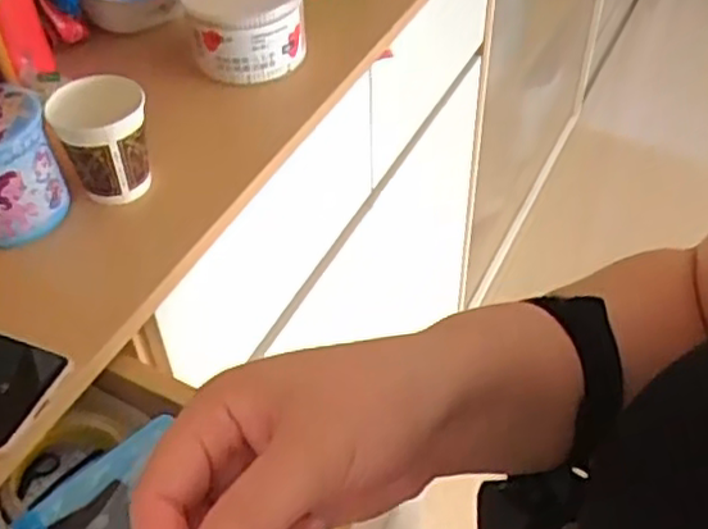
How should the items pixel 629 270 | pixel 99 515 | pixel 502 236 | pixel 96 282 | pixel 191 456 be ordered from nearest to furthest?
pixel 191 456, pixel 629 270, pixel 99 515, pixel 96 282, pixel 502 236

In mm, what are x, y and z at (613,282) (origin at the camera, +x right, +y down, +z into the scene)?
(143, 10, 446)

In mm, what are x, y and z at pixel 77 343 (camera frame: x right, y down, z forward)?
(-228, 65, 670)

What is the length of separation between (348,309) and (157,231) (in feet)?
2.490

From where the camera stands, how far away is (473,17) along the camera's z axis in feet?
3.405

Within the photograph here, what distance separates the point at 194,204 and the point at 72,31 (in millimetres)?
212

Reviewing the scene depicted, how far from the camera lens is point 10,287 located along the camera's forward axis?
632 millimetres

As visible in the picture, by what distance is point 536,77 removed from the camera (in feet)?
5.377

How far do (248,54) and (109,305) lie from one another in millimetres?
256

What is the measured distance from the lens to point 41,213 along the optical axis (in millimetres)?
619

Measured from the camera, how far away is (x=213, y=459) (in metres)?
0.292

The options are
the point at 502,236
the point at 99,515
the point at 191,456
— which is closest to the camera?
the point at 191,456

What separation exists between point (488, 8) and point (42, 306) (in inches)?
28.75

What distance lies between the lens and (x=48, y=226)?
63.1 cm

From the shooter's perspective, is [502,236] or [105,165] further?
[502,236]

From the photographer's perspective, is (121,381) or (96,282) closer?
(121,381)

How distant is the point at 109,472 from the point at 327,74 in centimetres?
43.2

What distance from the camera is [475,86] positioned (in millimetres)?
1159

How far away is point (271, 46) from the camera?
0.729 m

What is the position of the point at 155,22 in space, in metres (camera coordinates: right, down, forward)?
(-0.204, -0.250, 0.818)

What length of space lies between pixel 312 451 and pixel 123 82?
42.2 centimetres

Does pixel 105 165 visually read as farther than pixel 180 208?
No

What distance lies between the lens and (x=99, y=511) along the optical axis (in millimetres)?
532
